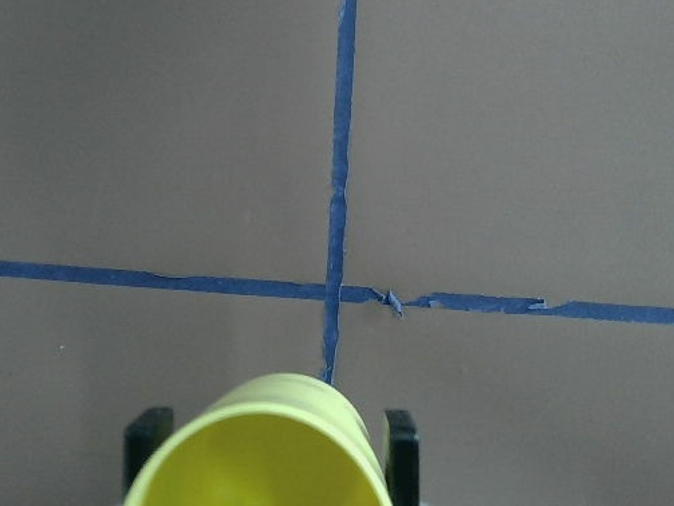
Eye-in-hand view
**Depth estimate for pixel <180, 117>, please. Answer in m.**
Roughly 0.362 m.

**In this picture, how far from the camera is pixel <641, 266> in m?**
Roughly 0.366 m.

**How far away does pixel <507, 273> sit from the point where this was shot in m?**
Roughly 0.369 m.

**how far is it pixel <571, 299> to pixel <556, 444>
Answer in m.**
Roughly 0.089 m.

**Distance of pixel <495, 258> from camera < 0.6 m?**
Yep.

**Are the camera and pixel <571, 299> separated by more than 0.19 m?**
Yep.

